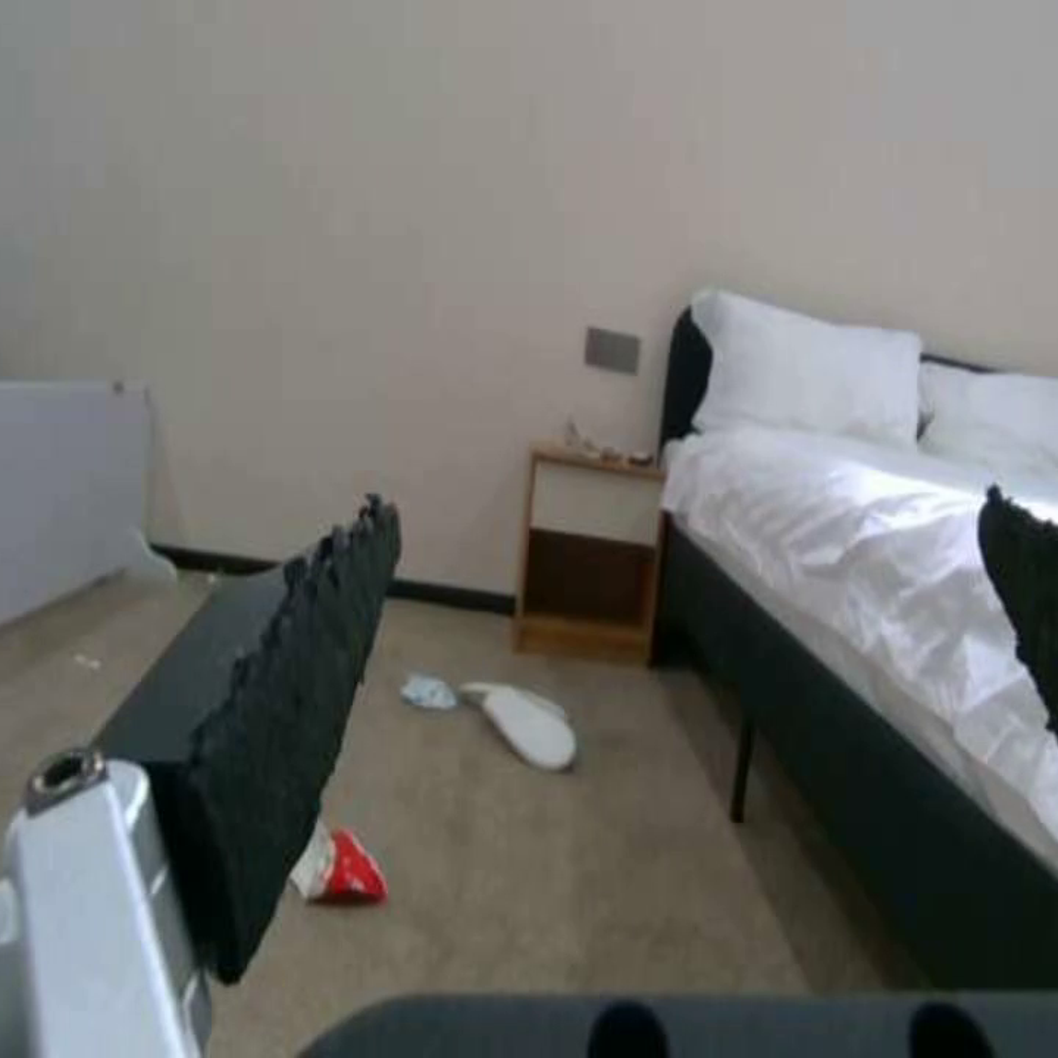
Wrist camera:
**Question:** What's the actual width across the nightstand? No need to be exact. Use a full sentence.
**Answer:** The nightstand measures 0.4 m across.

